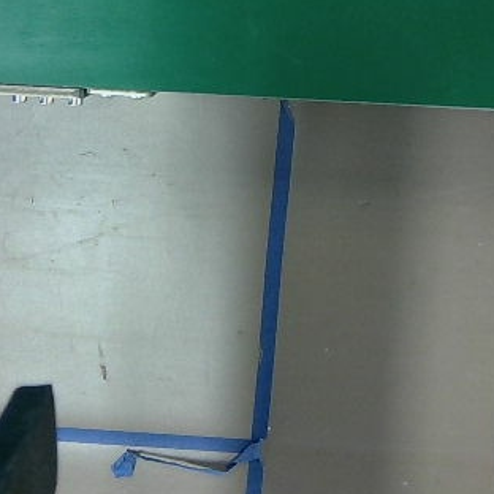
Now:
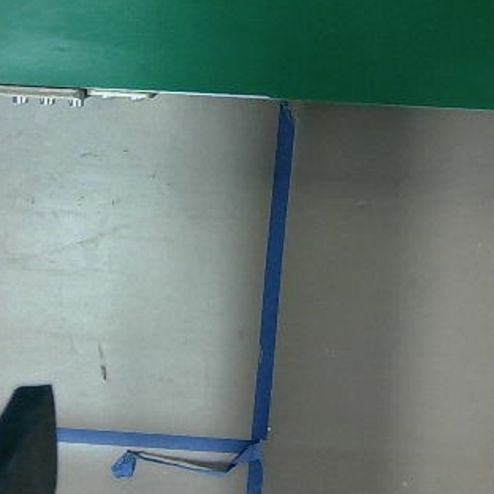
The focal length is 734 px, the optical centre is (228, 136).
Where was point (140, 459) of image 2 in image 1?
[140, 459]
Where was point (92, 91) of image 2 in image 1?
[91, 89]
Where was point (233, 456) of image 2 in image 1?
[233, 456]
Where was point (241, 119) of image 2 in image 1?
[240, 118]
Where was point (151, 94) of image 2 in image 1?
[150, 93]
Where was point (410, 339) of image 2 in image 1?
[411, 339]
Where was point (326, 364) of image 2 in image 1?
[327, 364]
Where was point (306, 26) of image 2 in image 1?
[306, 24]
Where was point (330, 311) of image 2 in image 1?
[330, 310]
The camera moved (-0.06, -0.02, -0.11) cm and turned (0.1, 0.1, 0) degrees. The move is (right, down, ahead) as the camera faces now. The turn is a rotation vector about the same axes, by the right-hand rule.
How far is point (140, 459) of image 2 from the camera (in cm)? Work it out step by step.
In image 1: (140, 459)
Lens distortion: small
Without the rotation = (140, 459) rotated by (-0.1, -0.1, 0) degrees = (139, 461)
Disparity in y = 461 − 459 = 2 px, too small to triangulate
Depth ≈ 47.4 cm
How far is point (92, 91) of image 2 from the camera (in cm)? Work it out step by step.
In image 1: (91, 89)
Lens distortion: small
Without the rotation = (91, 89) rotated by (-0.1, -0.1, 0) degrees = (90, 90)
Disparity in x = 90 − 92 = -2 px, too small to triangulate
Depth ≈ 36.9 cm
